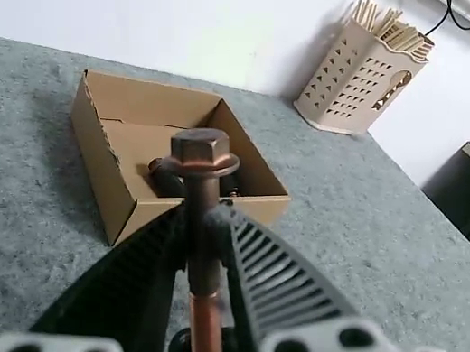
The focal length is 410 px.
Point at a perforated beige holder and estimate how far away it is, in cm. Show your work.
Position in the image: (361, 75)
Opposite edges: (329, 130), (386, 44)
Apparent size = sqrt((386 - 329)^2 + (130 - 44)^2) = 103 px
Real size: about 14.7 cm
Depth = focal length * real size / apparent size = 410 * 14.7 / 103 = 58.5 cm
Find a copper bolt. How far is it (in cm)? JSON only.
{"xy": [201, 157], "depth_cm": 10.5}
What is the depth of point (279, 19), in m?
0.54
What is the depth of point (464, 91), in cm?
83.1
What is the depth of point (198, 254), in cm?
11.4
